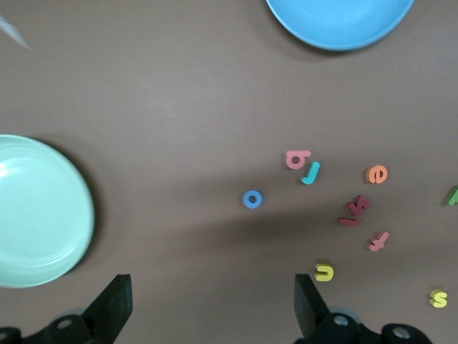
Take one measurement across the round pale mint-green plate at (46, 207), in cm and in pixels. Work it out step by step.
Real size ≈ 18.2 cm
Opposite edges: (47, 145), (47, 282)
Size in pixels = 282 - 145 = 137 px
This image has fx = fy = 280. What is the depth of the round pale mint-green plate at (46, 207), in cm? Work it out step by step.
Distance = focal length · real size / size in pixels = 280 · 18.2 / 137 = 37.2 cm
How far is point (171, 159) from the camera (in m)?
0.371
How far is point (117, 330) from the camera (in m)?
0.132
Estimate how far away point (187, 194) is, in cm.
37.8
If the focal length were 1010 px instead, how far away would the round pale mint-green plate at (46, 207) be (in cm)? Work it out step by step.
Distance = focal length · real size / size in pixels = 1010 · 18.2 / 137 = 134.2 cm
